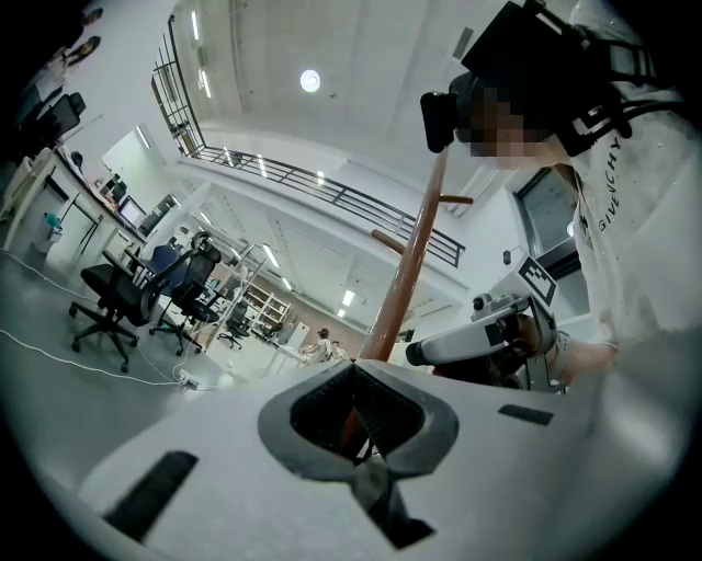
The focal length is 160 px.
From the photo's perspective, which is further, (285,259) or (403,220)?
(285,259)

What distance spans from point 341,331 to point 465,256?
4.003m

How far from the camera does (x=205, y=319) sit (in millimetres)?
1423

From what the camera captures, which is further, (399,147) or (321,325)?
(321,325)

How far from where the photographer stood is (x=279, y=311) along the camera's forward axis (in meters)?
4.979

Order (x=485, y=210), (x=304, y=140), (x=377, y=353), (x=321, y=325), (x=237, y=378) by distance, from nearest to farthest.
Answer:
(x=377, y=353), (x=237, y=378), (x=485, y=210), (x=304, y=140), (x=321, y=325)

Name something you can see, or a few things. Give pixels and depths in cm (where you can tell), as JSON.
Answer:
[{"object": "pole", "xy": [412, 263], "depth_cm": 22.1}, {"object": "grey strap", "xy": [373, 480]}]

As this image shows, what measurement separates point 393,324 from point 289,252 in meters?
4.547

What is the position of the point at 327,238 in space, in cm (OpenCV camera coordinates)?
(-40.8, -69.6, 271.4)

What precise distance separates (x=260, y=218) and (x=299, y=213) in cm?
133.5

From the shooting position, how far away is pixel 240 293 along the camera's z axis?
2463 mm

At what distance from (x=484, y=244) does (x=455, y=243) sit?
63.6 cm

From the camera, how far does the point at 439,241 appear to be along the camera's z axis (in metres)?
2.871

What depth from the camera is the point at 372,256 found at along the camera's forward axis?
8.470 feet

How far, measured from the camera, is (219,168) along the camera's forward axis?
2.639 metres

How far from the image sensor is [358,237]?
2538 mm

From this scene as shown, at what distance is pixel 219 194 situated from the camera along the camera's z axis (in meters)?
3.030

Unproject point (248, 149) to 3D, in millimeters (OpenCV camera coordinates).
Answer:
(-2976, -3763, 3577)
